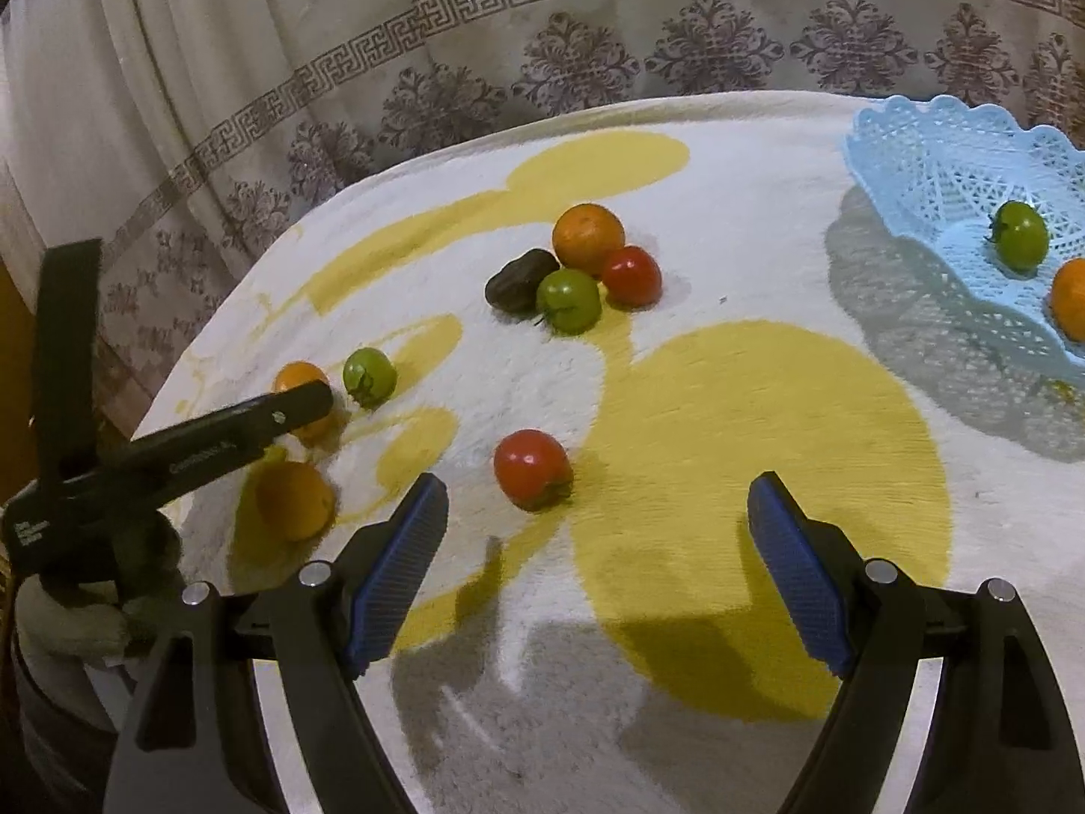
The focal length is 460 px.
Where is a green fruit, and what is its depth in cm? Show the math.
Pixel: (567, 296)
Edges: (536, 301), (600, 301)
Apparent span = 600 - 536 = 64 px
Actual span ≈ 2.9 cm
Distance from the camera = focal length · actual span / apparent span = 460 · 2.9 / 64 = 20.8 cm
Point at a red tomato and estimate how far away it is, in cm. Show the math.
Pixel: (533, 471)
Edges: (518, 431), (546, 504)
Apparent span = √((546 - 518)² + (504 - 431)²) = 78 px
Actual span ≈ 2.7 cm
Distance from the camera = focal length · actual span / apparent span = 460 · 2.7 / 78 = 15.9 cm
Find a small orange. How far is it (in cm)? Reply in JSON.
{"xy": [588, 231], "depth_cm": 22.5}
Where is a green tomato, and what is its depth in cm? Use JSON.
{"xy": [367, 373], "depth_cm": 20.9}
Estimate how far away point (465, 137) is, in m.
0.49
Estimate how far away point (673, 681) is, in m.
0.11
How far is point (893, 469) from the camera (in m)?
0.13
